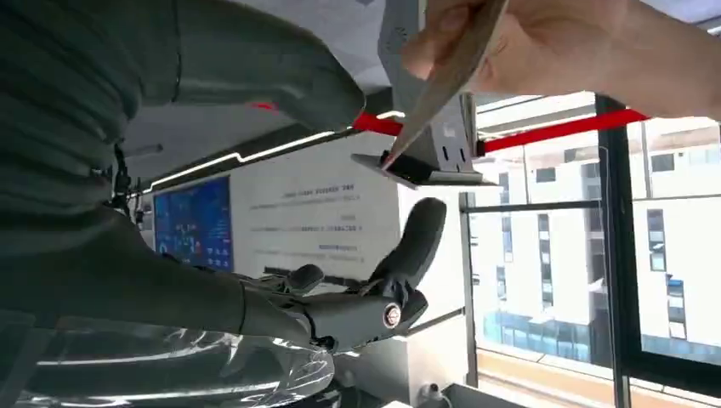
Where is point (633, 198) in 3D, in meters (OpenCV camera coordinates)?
(2.117, -0.065, 2.838)

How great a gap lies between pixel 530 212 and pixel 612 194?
2.345 feet

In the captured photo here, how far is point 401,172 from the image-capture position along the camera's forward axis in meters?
1.15

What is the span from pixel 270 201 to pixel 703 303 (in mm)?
4151

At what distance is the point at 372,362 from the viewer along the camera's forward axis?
3.17 metres

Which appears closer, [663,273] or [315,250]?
[663,273]

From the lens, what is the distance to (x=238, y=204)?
511.0cm

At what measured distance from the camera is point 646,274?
282.2 cm

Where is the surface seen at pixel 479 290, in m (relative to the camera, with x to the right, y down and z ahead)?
(1.202, 0.852, 3.745)

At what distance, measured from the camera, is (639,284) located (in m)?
2.80

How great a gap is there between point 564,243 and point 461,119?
97.56 inches

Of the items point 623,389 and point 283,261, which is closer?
point 623,389

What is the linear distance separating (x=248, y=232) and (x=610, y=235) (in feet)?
13.17

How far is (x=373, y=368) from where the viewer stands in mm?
3162

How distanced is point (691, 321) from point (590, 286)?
66.5 cm

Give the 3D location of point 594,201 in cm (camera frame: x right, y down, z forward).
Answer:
(198.6, -4.2, 310.5)

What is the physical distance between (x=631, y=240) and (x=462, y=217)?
146.2 centimetres

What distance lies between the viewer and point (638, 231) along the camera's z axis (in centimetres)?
287.9

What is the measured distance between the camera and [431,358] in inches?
124.19

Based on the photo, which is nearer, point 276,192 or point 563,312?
point 563,312

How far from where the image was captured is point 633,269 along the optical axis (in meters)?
2.76
